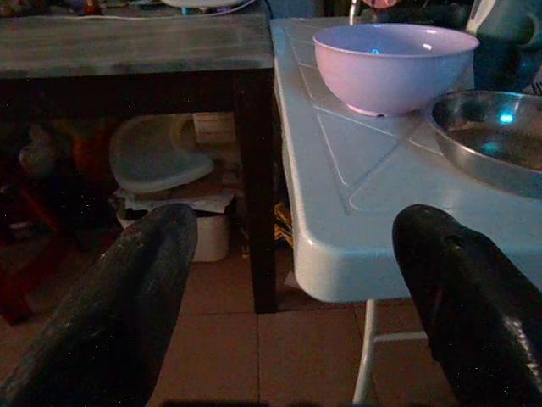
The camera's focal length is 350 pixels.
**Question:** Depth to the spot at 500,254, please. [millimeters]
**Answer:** 69 mm

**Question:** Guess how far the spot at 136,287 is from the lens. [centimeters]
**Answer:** 6.3 cm

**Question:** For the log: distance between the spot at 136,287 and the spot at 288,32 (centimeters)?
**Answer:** 62.1 cm

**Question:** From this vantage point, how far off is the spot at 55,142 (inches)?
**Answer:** 43.6 in

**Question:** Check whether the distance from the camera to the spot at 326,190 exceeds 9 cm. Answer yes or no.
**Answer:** yes

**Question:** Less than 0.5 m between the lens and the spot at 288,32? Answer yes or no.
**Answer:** no

